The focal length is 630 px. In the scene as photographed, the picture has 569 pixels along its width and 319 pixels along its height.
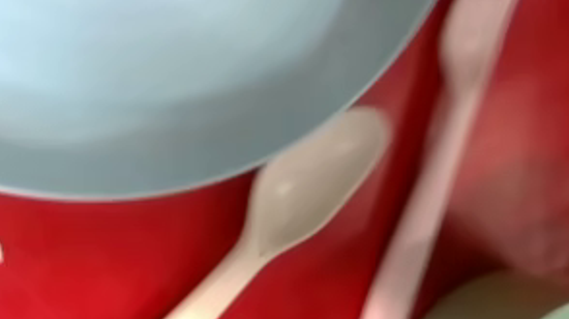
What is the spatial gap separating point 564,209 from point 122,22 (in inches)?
8.22

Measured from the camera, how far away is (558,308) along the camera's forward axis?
0.715 feet

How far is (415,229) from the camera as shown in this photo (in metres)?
0.219

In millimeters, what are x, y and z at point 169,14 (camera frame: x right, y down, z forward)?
(-29, -37, 162)

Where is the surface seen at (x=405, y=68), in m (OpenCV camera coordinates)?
(0.039, -0.029, 0.203)

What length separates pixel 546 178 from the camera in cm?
25.9

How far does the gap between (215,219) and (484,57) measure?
0.342 ft

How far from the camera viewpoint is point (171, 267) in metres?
0.190

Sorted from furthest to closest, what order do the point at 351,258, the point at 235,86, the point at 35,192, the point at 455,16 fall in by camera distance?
1. the point at 351,258
2. the point at 455,16
3. the point at 235,86
4. the point at 35,192

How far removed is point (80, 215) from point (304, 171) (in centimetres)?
6.4

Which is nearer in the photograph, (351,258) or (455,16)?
(455,16)

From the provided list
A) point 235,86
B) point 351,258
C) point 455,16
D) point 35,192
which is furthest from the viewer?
point 351,258

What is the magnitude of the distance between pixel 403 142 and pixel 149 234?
0.090 metres

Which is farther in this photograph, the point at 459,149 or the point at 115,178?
the point at 459,149

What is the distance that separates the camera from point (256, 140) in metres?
0.167

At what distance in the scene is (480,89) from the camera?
0.729ft

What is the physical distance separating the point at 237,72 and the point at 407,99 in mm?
64

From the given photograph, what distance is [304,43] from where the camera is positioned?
0.176 m

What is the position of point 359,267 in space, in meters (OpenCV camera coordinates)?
(0.027, 0.039, 0.226)

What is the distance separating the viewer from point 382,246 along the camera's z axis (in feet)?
0.744

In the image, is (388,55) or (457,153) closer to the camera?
(388,55)

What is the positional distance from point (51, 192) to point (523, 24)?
168mm

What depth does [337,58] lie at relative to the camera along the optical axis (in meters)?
0.175
